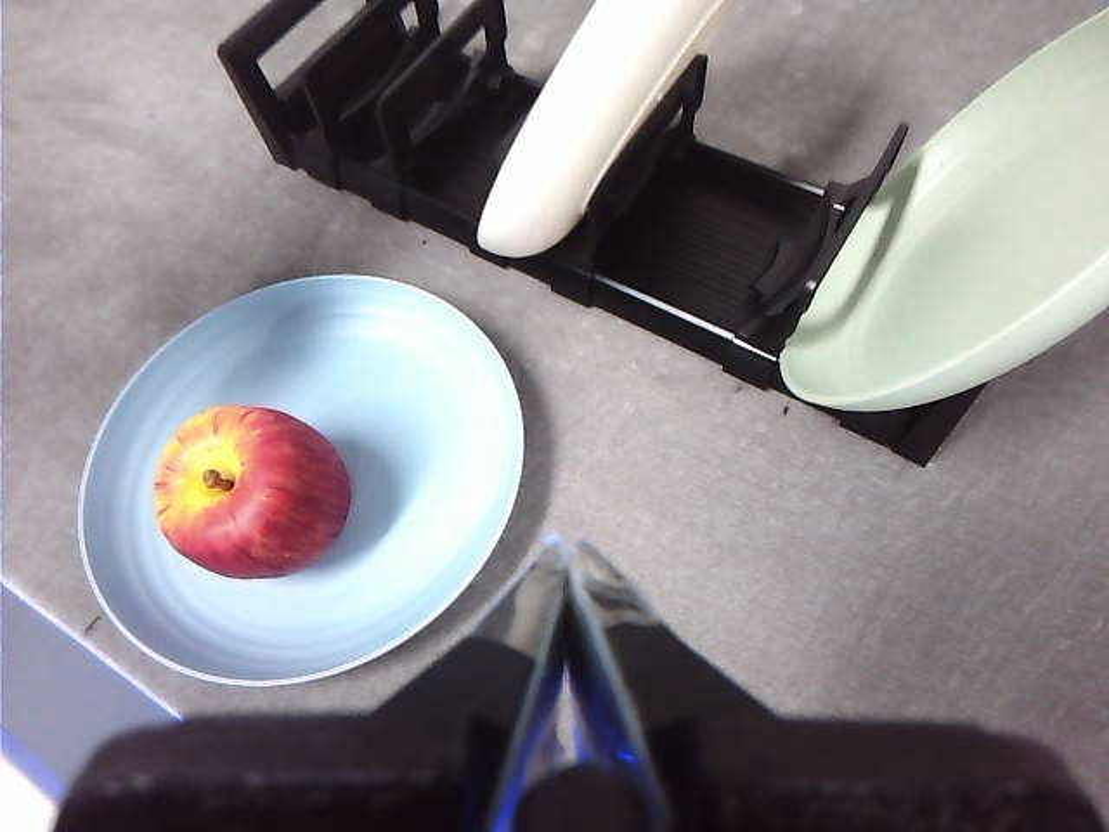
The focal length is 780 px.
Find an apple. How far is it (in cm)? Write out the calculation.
Location: (252, 486)
Edges: (252, 408), (252, 576)
Span in the image = 576 - 408 = 168 px
Physical span ~ 6.6 cm
Depth = focal length * physical span / span in the image = 780 * 6.6 / 168 = 30.6 cm
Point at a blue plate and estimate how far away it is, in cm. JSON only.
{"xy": [368, 359], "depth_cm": 39.7}
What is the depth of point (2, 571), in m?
0.36
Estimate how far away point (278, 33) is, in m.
0.41
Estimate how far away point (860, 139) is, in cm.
44.8
